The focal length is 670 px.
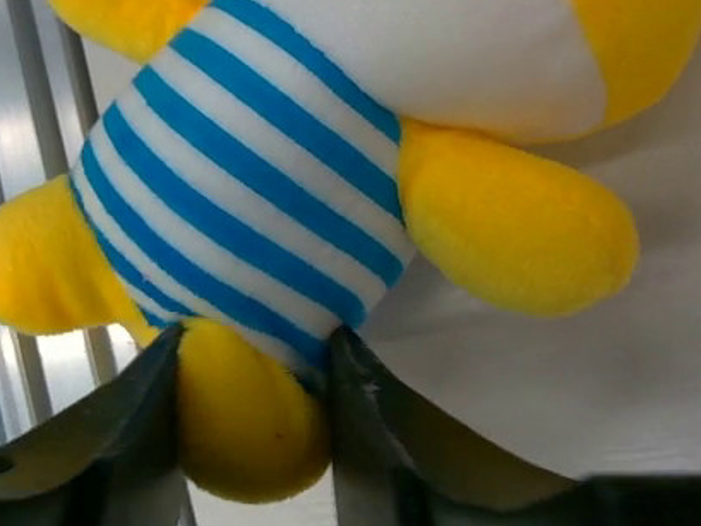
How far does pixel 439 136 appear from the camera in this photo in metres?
0.124

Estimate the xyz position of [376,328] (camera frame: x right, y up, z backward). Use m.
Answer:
(0.007, -0.018, -0.189)

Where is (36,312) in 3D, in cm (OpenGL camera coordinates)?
(-6.8, -1.1, -13.9)

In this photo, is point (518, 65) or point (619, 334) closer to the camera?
point (518, 65)

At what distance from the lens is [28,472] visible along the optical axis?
0.069 m

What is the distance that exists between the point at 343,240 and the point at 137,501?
6.0 cm

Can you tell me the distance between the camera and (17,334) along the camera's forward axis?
22.3cm

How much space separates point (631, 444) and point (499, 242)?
0.087m

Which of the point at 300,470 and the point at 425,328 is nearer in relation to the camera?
the point at 300,470

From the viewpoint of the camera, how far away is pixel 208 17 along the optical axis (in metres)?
0.125

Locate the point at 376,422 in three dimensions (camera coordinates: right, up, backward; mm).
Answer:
(3, -22, -94)

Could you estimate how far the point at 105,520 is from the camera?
0.068 m

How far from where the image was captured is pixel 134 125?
125 mm

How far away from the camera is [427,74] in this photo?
0.377 ft

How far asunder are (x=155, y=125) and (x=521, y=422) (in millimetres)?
119

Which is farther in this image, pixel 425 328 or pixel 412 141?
pixel 425 328

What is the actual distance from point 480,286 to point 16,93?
0.181 meters

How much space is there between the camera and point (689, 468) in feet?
0.556

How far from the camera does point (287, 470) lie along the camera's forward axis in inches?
4.83

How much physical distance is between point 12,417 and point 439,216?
179mm

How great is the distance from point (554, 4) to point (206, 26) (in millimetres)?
61
